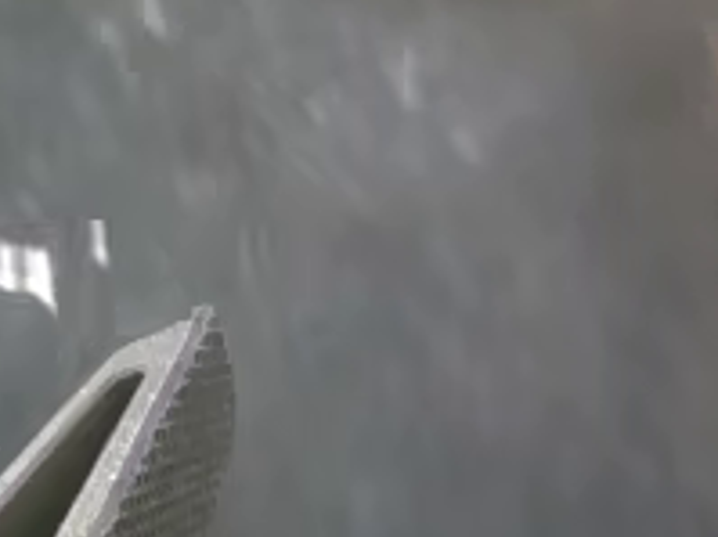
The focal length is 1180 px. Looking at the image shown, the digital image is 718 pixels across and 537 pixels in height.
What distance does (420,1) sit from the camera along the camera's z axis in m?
0.407

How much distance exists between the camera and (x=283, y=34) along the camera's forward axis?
407mm

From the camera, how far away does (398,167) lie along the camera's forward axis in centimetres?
36.9

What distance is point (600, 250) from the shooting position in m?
0.341

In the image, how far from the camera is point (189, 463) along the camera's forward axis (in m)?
0.126

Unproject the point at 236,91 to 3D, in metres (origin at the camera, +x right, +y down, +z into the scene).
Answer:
(-0.037, -0.055, 0.395)

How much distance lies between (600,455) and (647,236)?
0.240 ft

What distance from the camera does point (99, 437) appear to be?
11.7 centimetres

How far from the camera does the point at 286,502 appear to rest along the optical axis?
31.1 centimetres

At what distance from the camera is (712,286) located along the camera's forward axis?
32.8 centimetres

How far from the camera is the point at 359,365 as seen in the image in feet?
1.085

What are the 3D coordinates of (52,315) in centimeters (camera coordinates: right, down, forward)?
(-8.5, 1.5, 35.5)

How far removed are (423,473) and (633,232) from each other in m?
0.097

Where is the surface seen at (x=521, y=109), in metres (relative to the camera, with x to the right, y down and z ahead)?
(0.052, -0.049, 0.374)

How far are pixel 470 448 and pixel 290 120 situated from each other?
0.129 meters
